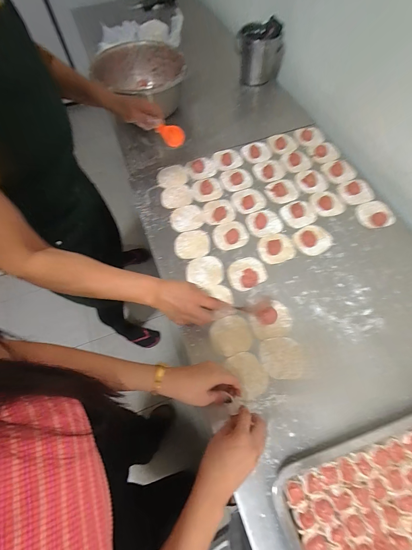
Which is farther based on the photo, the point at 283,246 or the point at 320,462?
the point at 283,246

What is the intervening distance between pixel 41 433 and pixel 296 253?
0.563 meters

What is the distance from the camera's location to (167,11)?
114.3cm

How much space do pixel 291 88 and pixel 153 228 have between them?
0.986m

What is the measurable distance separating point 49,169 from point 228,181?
0.449m

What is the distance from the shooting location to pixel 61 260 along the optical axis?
432 mm

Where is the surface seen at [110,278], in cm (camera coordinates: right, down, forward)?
(-16.9, 0.5, 46.5)

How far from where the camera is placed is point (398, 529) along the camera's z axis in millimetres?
374

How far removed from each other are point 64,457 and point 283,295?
0.468 metres

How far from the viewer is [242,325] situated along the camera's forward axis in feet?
1.785

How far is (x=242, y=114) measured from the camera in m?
0.870

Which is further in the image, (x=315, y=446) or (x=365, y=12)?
(x=365, y=12)

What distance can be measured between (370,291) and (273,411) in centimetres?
32.8

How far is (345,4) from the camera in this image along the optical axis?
2.863ft

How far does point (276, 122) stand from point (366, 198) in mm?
386

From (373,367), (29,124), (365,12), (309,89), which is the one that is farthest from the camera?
(309,89)

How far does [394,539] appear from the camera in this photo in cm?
37.1

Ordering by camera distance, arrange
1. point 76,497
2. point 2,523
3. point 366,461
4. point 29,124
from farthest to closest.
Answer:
point 29,124, point 366,461, point 76,497, point 2,523

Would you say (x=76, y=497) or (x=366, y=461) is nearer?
(x=76, y=497)

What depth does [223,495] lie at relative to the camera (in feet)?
1.122

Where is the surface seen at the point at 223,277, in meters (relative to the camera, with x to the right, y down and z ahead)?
(0.039, 0.006, 0.595)

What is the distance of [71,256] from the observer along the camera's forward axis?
454mm

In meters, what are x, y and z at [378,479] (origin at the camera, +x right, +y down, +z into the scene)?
(0.258, 0.305, 0.395)
